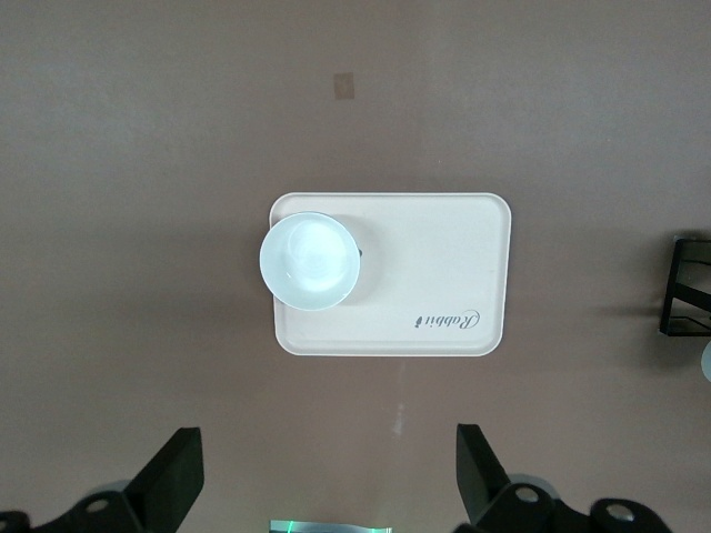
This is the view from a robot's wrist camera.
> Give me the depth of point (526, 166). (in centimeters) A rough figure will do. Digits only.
53
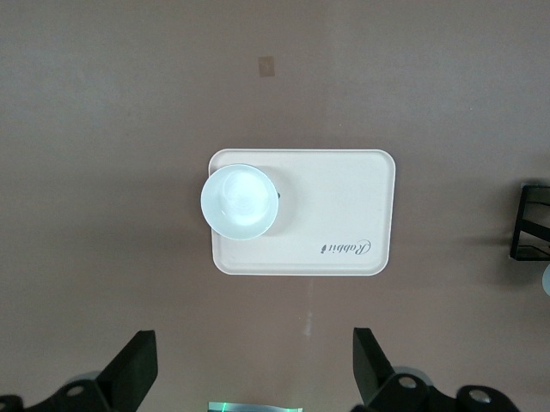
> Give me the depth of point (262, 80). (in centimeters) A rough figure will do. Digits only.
52
